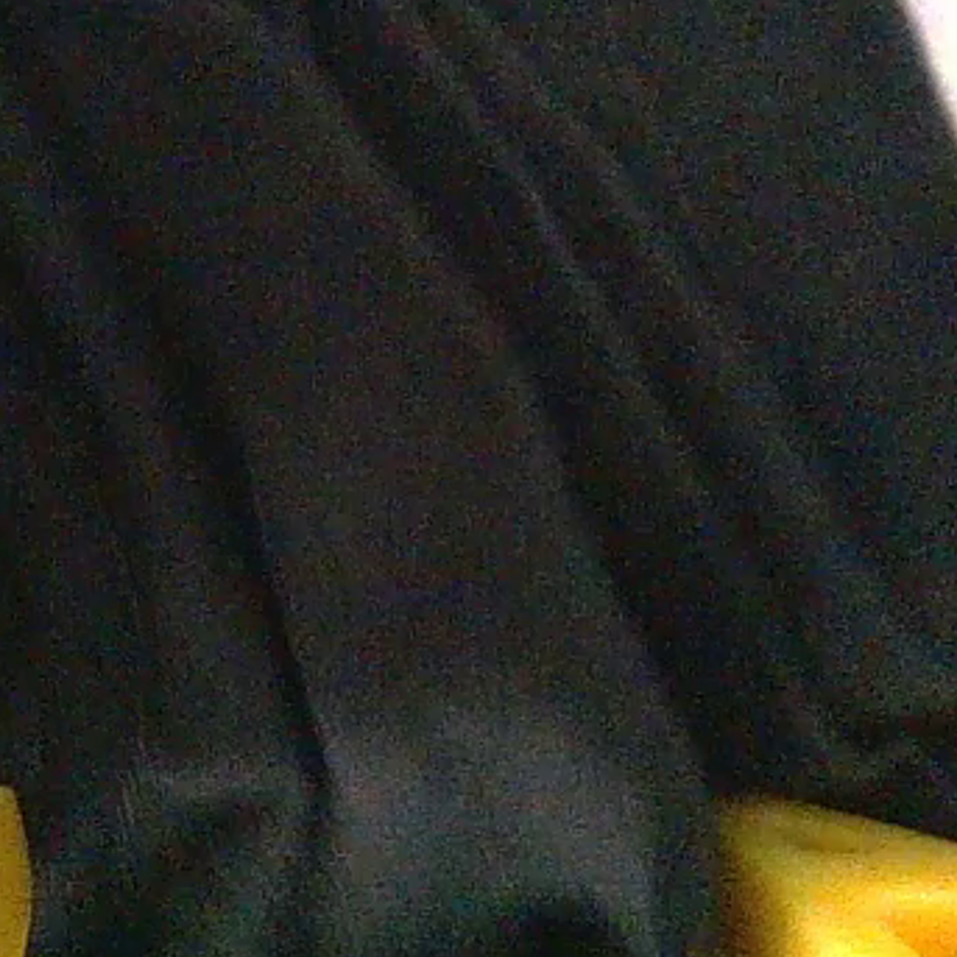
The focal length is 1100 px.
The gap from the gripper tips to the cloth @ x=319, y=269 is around 1.9in.
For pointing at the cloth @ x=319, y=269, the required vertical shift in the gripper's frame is up.
